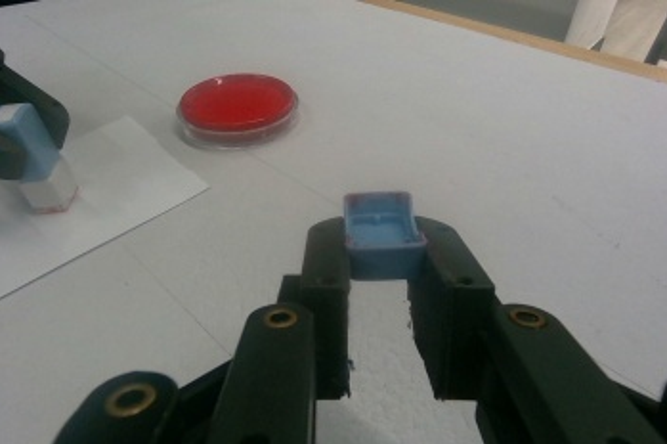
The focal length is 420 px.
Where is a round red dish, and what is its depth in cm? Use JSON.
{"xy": [236, 108], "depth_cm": 27.2}
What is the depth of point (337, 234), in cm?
9.8
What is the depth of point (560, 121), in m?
0.290
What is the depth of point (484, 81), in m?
0.336
